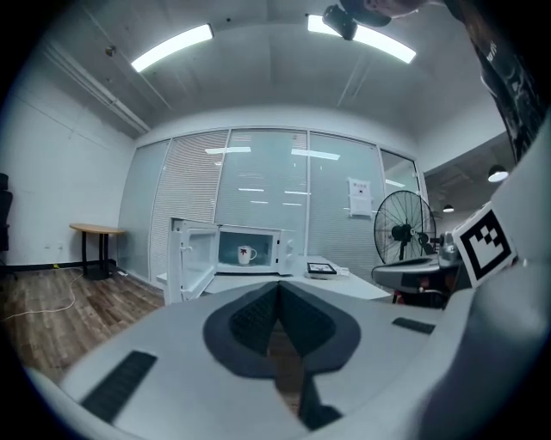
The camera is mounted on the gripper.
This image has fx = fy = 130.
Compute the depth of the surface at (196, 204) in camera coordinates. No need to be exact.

Approximately 1.5 metres.

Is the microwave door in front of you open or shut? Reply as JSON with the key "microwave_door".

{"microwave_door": "open"}

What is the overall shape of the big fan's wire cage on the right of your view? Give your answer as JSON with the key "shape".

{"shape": "round"}

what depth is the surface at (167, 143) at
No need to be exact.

1.6 metres from the camera.

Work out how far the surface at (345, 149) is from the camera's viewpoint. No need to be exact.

About 1.5 metres from the camera.

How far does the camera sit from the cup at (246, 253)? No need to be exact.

Roughly 0.7 metres from the viewpoint.

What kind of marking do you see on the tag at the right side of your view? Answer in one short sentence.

It has a black and white blocky square marker pattern.

